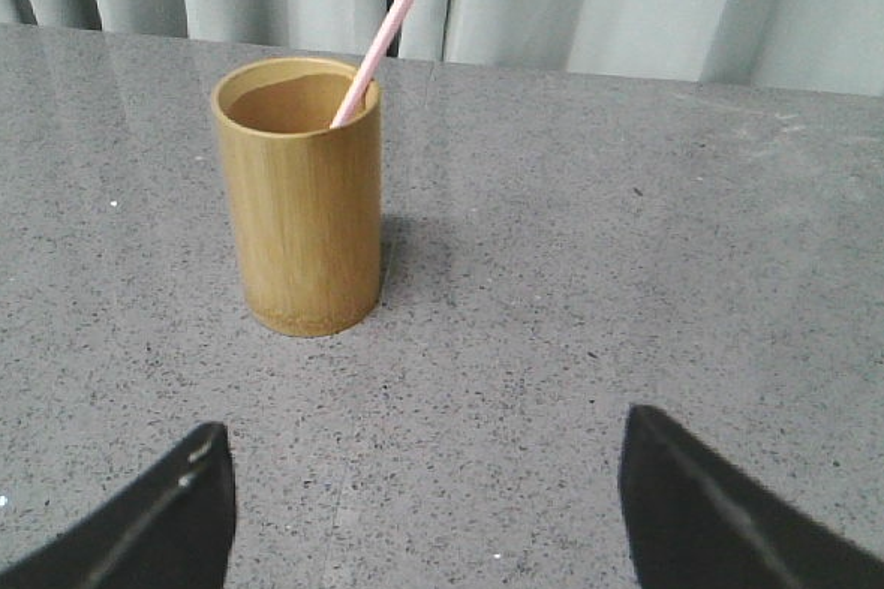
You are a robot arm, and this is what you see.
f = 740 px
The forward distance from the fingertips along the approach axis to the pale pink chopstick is 27.5 centimetres.
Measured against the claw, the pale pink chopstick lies left.
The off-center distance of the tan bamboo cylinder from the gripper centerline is 6.0 centimetres left.
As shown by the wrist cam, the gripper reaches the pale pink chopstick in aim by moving up.
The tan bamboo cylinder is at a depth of 34.3 centimetres.
